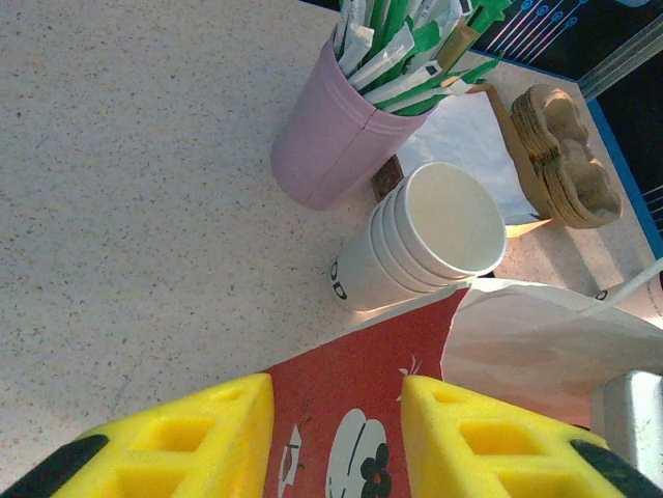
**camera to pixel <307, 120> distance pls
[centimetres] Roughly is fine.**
35

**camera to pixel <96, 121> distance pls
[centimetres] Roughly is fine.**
37

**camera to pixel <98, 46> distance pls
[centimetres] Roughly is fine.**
40

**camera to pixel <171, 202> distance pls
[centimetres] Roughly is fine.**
37

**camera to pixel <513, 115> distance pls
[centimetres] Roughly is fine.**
58

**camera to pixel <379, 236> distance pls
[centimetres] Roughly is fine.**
29

